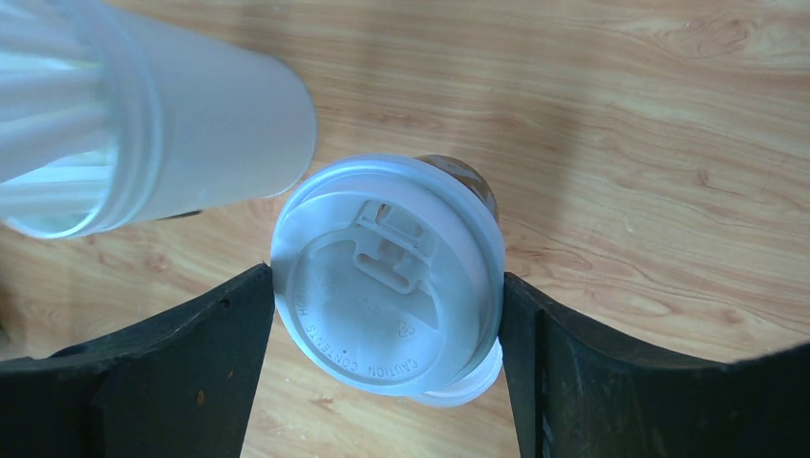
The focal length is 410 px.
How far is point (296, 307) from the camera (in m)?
0.144
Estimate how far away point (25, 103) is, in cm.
12.6
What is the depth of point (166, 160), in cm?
18.3
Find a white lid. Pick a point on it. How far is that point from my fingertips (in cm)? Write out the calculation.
Where the fingertips would meet: pixel (384, 276), depth: about 14.9 cm
White lid: pixel (386, 255), depth: about 13.2 cm
Forward = object depth - fingertip depth = 13.2 - 14.9 = -1.7 cm
Right of the fingertips: about 0.1 cm
Down from the fingertips: about -0.9 cm
Total distance = sqrt(forward^2 + right^2 + down^2) = sqrt((-1.7)^2 + 0.1^2 + (-0.9)^2) = 1.9 cm
